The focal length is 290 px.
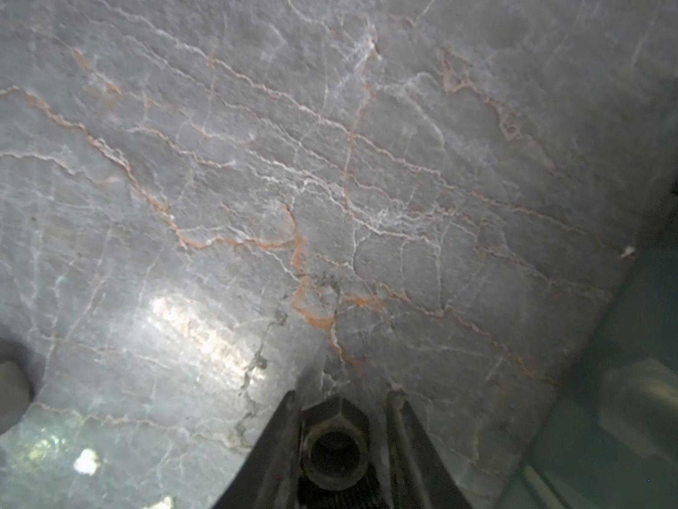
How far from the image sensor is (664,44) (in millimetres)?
86

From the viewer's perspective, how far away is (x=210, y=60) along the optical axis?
0.088m

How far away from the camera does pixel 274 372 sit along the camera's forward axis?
95 millimetres

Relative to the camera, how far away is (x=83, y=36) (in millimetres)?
88

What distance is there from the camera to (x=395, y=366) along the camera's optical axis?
94mm

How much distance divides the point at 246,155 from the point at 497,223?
8.2 cm

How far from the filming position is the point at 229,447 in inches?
3.84

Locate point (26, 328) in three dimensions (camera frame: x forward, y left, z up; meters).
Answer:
(0.095, 0.103, -0.023)

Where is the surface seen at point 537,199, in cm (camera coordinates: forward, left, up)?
(9.1, -6.3, 1.6)

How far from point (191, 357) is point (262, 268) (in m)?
0.037

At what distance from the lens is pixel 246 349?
9.5cm

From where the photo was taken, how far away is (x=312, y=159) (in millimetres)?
90

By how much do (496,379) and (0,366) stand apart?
0.162 metres

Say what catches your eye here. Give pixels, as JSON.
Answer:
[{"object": "black nut", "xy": [334, 441]}, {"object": "blurred silver cylinder", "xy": [665, 397]}]

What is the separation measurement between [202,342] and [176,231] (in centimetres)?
3.5
